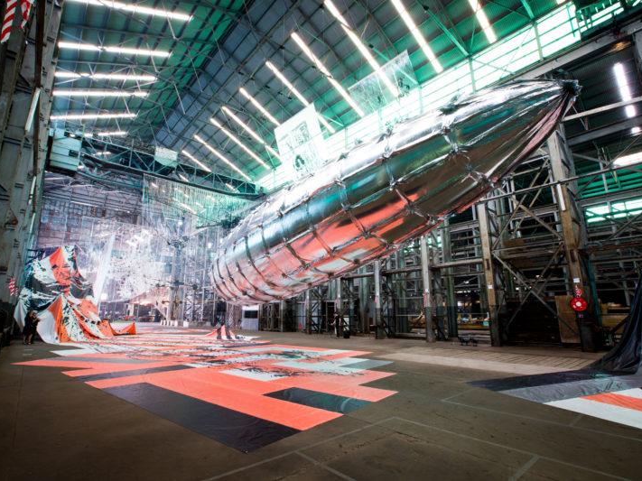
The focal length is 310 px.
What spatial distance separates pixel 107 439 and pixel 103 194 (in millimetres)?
38915

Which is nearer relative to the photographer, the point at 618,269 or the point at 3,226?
the point at 3,226

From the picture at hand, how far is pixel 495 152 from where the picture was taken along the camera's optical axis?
2.81 metres

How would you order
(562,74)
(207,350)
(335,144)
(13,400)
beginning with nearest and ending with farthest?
(13,400) → (207,350) → (562,74) → (335,144)

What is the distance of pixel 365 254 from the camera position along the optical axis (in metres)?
3.50

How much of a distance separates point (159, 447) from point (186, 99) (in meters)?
26.9

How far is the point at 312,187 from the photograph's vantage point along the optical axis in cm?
332

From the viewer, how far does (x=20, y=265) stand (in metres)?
13.5

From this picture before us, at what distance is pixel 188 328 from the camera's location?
2472 cm

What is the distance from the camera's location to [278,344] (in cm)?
1283

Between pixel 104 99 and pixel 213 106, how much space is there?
7.60 meters

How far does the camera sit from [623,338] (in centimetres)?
730

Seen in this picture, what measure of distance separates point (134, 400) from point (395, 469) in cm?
338

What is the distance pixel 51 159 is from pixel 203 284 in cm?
1231

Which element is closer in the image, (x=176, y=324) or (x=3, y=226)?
(x=3, y=226)

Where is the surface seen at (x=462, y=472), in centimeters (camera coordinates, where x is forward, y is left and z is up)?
(213, -96, -157)

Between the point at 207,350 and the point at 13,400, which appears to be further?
the point at 207,350

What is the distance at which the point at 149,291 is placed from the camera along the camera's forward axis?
27.5m

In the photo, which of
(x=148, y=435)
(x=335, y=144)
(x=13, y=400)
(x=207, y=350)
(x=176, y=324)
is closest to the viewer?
(x=148, y=435)

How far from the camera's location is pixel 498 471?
2.15 m

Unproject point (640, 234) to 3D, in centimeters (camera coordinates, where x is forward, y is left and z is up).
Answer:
(1965, -1971, 39)

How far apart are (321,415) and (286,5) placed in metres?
19.4

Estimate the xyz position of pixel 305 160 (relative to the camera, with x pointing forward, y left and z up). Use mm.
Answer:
(16561, 849, 4304)
